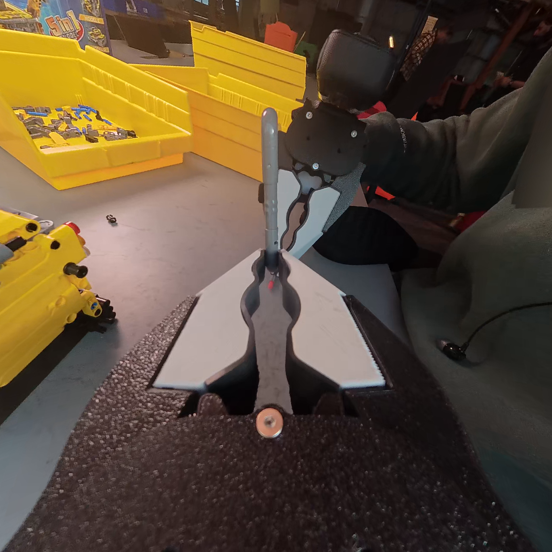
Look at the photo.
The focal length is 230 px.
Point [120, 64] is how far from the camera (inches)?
14.9 in

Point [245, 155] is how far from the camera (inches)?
15.8 in

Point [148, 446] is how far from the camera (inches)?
1.9 in

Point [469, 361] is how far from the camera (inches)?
7.3 in

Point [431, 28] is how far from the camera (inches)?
159.5 in

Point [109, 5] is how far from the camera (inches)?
55.9 in

